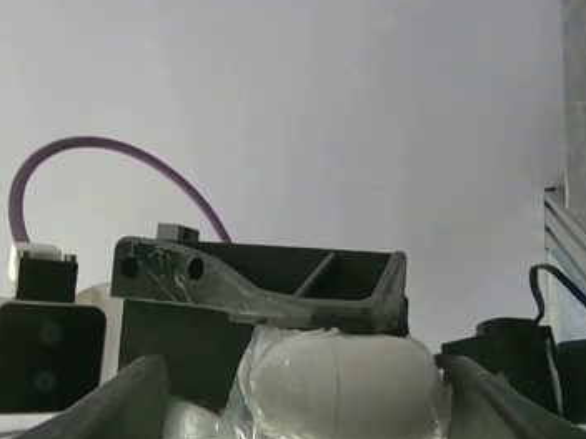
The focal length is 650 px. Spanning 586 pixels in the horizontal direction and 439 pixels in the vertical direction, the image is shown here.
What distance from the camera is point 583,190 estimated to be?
1.974 feet

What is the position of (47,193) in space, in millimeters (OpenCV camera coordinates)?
(-291, -30, 787)

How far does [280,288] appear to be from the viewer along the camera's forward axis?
8.50 inches

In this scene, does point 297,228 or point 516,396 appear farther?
point 297,228

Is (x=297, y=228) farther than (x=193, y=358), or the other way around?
(x=297, y=228)

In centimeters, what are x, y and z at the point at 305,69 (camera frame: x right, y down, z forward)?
(1.4, -16.1, 71.9)

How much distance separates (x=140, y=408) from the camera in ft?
0.392

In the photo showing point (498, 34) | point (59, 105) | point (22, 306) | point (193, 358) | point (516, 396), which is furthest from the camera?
point (59, 105)

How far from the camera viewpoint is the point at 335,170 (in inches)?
29.66

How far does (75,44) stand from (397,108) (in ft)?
1.167

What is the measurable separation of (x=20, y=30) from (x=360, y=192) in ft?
1.345

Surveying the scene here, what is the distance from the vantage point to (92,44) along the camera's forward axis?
72.6 cm

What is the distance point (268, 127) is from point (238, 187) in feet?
0.260

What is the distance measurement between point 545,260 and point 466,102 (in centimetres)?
21.5

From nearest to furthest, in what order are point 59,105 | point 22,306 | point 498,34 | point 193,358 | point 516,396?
point 516,396
point 193,358
point 22,306
point 498,34
point 59,105

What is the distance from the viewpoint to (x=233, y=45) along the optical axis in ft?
2.351

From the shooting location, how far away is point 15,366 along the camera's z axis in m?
0.238

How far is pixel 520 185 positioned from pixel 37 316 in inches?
24.25

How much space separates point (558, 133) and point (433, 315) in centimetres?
26.0

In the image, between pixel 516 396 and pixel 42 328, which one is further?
pixel 42 328

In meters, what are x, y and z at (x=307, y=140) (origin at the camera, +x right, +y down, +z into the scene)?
(0.016, -0.088, 0.745)

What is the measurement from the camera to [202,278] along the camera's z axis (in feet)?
0.663

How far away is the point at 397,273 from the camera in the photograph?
19.2 cm
